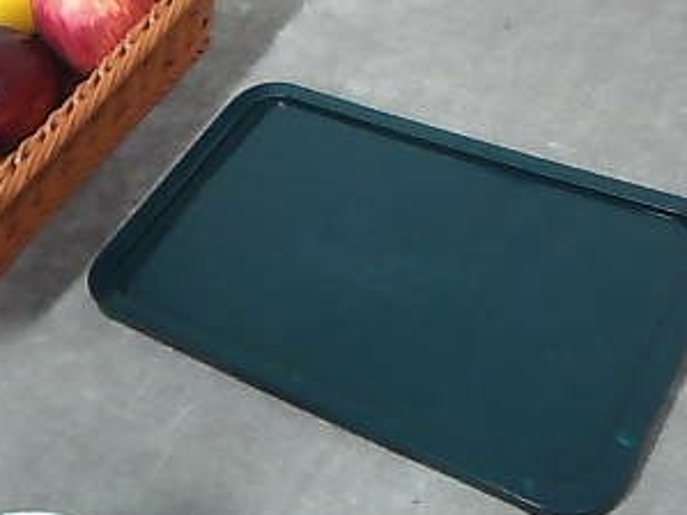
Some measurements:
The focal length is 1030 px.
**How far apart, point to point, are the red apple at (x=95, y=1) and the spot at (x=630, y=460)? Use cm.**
~34.4 centimetres

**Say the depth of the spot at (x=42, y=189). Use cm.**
~51.0 centimetres

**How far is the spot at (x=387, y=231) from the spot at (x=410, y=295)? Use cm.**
~4.0 centimetres

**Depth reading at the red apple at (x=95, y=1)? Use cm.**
~53.2 centimetres

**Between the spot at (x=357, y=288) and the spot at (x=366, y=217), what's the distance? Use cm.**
~4.3 centimetres

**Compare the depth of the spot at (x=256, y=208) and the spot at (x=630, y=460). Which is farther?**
the spot at (x=256, y=208)

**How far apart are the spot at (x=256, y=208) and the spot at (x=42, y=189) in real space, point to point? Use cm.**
~10.5 centimetres

